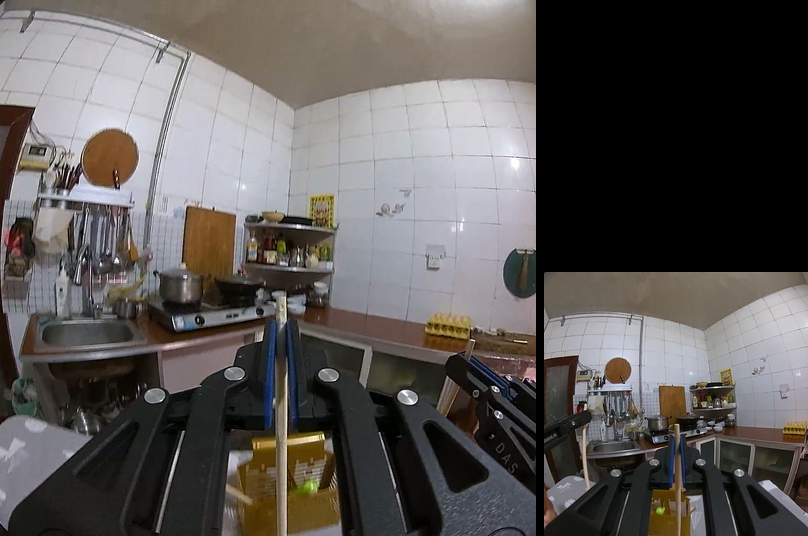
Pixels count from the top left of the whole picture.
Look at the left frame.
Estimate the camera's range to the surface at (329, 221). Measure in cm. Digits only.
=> 210
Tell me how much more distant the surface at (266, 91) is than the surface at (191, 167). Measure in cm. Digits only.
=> 41
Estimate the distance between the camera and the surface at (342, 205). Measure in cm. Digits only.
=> 201
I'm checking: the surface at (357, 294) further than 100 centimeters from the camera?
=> Yes
